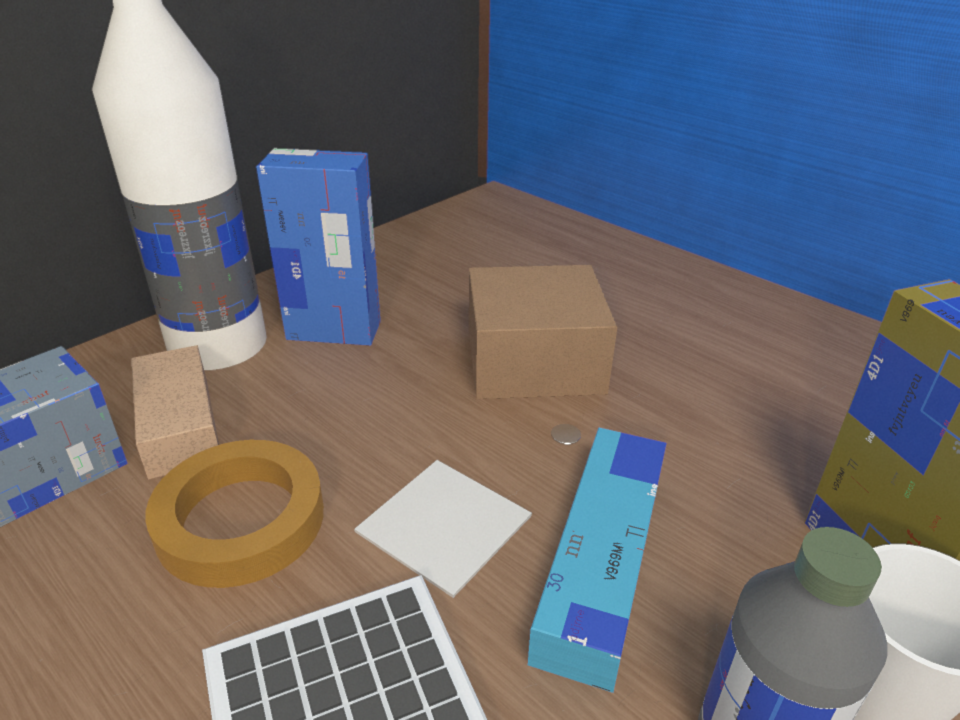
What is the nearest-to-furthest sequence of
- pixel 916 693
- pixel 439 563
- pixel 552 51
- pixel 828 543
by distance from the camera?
pixel 828 543, pixel 916 693, pixel 439 563, pixel 552 51

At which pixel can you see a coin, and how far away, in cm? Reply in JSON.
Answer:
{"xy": [565, 434], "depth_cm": 57.8}

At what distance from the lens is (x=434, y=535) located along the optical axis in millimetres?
491

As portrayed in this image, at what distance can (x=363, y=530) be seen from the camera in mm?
494

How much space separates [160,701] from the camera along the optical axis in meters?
0.398

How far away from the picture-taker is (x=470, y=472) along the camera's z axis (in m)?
0.545

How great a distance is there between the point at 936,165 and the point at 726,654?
1.663 feet

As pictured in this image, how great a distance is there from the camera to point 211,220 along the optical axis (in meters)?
0.577

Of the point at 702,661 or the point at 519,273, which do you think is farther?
the point at 519,273

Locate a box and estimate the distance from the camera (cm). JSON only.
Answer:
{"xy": [322, 244], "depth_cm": 62.3}

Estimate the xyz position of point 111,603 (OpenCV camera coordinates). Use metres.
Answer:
(-0.225, 0.149, 0.448)

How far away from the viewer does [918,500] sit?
1.348 ft

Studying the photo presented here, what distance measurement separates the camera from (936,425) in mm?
391

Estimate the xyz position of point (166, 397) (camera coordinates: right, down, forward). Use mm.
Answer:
(-238, 28, 556)

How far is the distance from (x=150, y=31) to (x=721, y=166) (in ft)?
1.806

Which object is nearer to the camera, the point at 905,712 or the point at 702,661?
the point at 905,712

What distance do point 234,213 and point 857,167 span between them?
559 mm

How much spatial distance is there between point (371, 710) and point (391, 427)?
0.800ft

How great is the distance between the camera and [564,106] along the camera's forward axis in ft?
2.882
